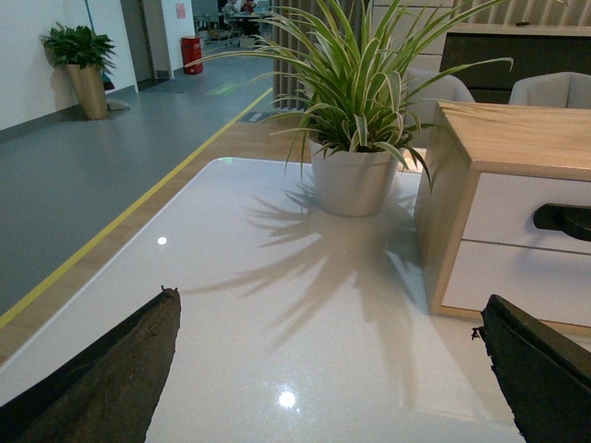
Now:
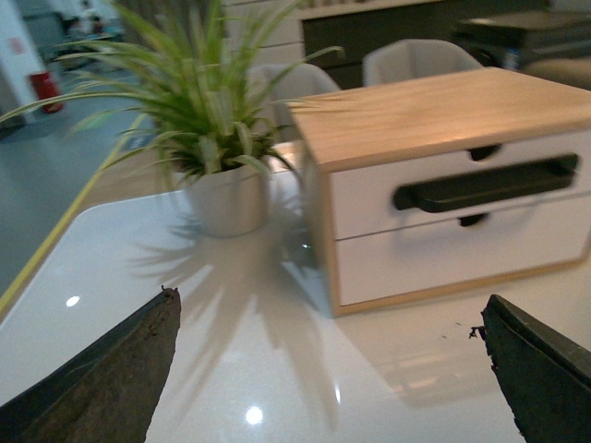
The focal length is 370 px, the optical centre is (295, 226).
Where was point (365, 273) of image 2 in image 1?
[477, 280]
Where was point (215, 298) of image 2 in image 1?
[319, 263]
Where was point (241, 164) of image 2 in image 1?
[379, 150]
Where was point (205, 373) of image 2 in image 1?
[300, 321]
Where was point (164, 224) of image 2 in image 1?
[284, 188]
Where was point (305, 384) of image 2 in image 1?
[390, 361]
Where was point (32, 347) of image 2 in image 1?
[161, 254]
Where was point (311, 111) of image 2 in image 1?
[465, 115]
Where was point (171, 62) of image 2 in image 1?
[343, 42]
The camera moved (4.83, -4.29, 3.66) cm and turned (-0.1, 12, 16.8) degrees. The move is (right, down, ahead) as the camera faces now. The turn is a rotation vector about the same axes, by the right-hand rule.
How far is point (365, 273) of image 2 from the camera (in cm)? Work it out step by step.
In image 1: (477, 280)
Lens distortion: small
Without the rotation = (477, 280) rotated by (0.1, -12, -16.8) degrees = (396, 235)
Disparity in y = 235 − 273 = -38 px
Pixels from centre = 235 − 226 = 9 px
Depth = (focal length × move down − pixels from centre × move ahead) / disparity = (370 × (-4.29) − 9 × 3.66) / (-38) = (-1587.3 − 32.94) / (-38) = -1620.24 / (-38) = 42.6 cm
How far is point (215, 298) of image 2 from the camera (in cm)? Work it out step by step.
In image 1: (319, 263)
Lens distortion: small
Without the rotation = (319, 263) rotated by (0.1, -12, -16.8) degrees = (252, 265)
Disparity in x = 252 − 215 = 37 px
Pixels from centre = 252 − 295 = -43 px
Depth = (focal length × move right − pixels from centre × move ahead) / disparity = (370 × 4.83 − (-43) × 3.66) / 37 = (1787.1 − (-157.38)) / 37 = 1944.48 / 37 = 52.6 cm
